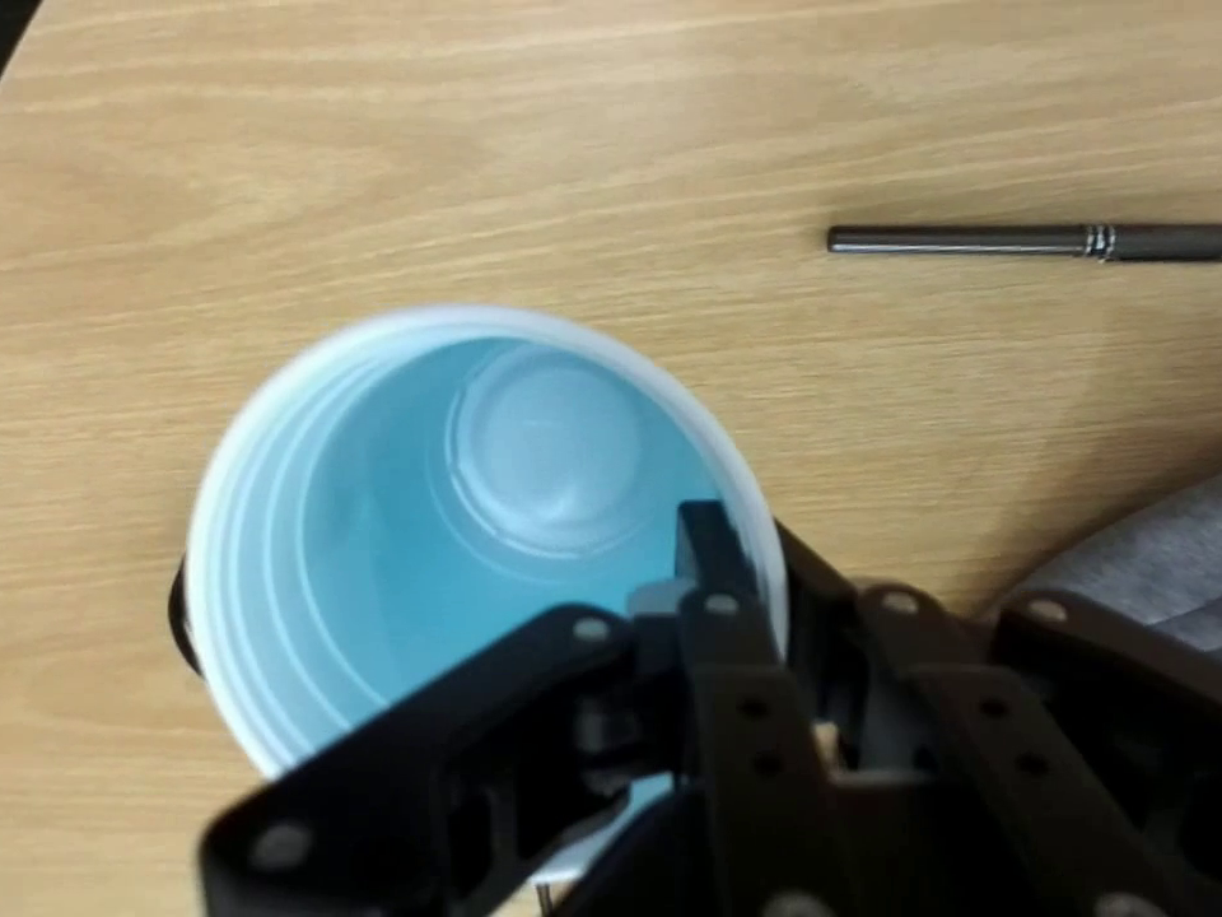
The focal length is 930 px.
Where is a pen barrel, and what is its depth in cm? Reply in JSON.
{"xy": [954, 238], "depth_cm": 32.2}
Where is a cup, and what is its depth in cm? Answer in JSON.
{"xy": [477, 547], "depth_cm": 22.0}
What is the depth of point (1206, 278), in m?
0.323
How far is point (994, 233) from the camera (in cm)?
32.1
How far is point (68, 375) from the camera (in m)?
0.380
